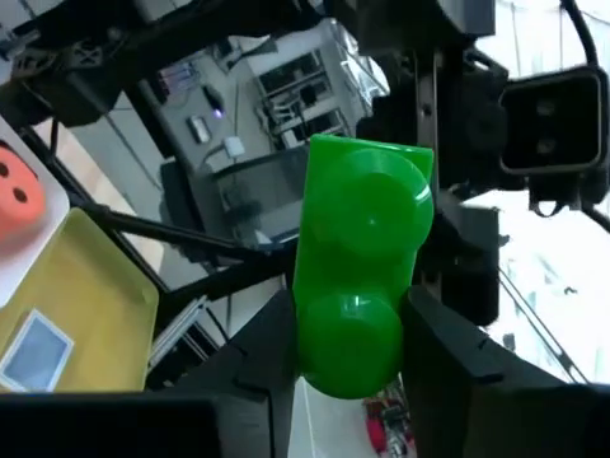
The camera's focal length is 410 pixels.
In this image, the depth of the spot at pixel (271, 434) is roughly 7 centimeters.
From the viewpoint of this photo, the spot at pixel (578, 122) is 19 centimeters away.
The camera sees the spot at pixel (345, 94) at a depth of 431 centimeters.
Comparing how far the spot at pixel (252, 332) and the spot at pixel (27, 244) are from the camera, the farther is the spot at pixel (27, 244).
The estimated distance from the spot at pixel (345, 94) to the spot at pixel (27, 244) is 420 centimeters.
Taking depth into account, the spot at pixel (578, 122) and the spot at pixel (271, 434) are 20 centimeters apart.
